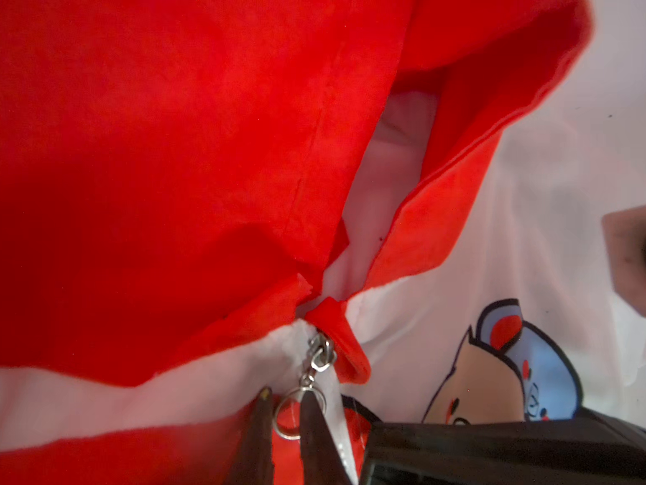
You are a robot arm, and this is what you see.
What left-right shift would put the TCP in line with the slider at (322, 358) (millimeters)?
=> Right by 15 millimeters.
What's the approach distance from the fingertips to the slider at (322, 358) (millimeters)?
=> About 16 millimeters.
